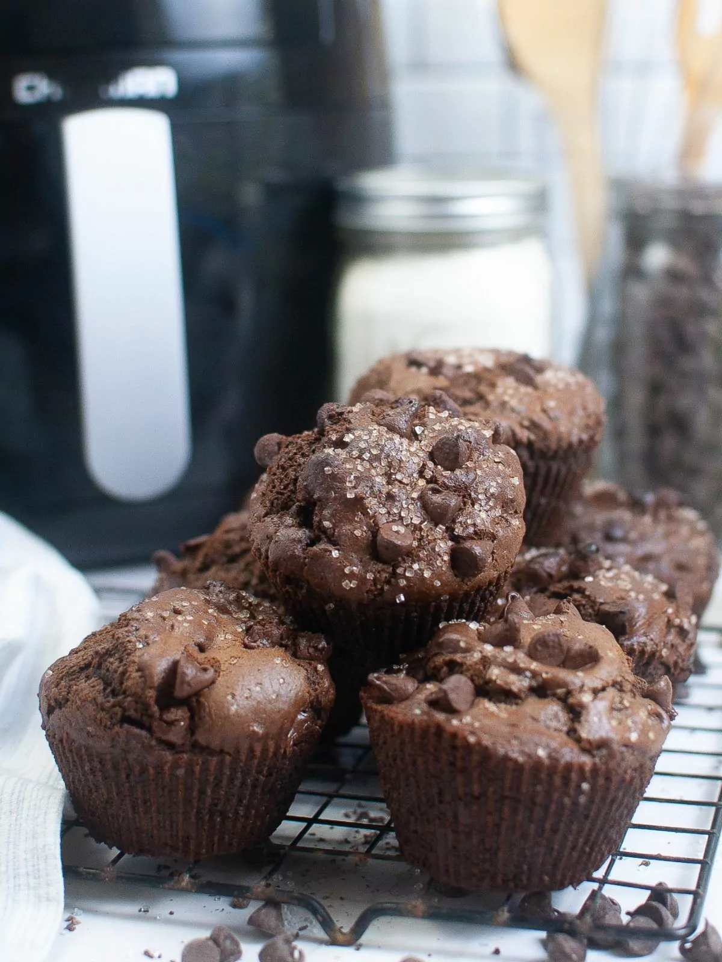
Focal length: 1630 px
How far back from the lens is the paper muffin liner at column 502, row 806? 0.378m
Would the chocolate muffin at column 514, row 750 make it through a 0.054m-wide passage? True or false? False
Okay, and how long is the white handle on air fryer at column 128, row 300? 0.140m
